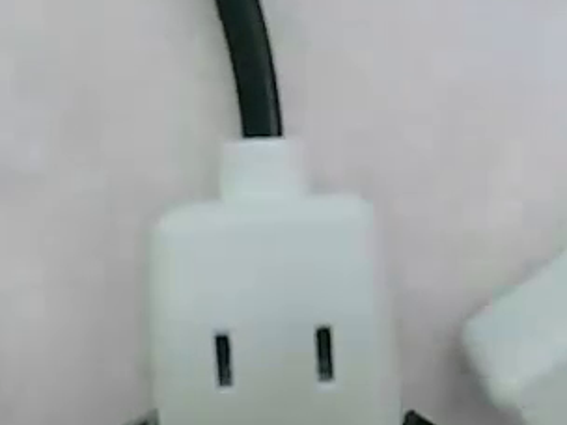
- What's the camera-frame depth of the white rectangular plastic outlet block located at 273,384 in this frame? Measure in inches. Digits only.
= 4.0
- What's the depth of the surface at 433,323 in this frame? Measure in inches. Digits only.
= 4.9
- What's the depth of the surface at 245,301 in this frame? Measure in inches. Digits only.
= 4.0
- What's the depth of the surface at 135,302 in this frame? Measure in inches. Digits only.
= 4.8
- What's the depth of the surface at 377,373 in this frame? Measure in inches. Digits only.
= 4.0
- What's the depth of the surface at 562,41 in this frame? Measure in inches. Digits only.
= 4.4
